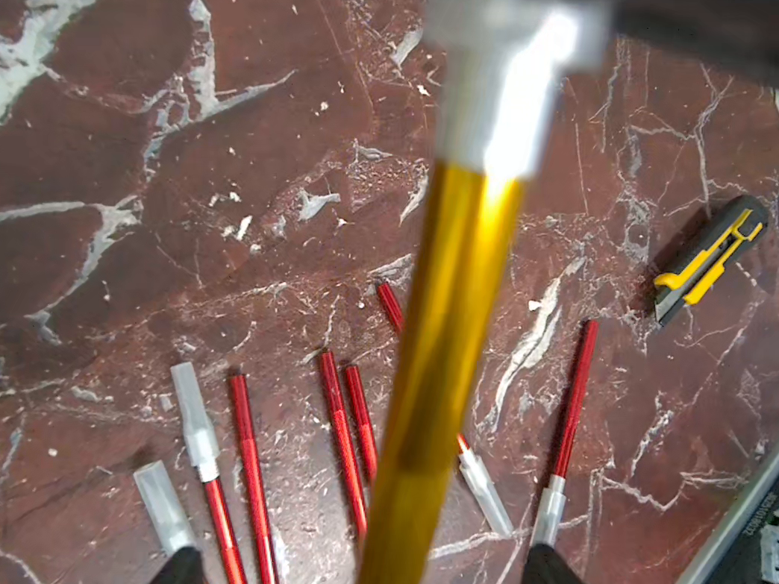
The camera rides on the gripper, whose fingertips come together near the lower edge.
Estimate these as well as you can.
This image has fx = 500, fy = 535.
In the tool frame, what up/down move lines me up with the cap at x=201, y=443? 6.4 cm down
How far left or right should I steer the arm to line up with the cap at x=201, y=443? 6.6 cm to the left
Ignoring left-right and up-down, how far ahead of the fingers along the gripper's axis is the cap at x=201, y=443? 9.7 cm
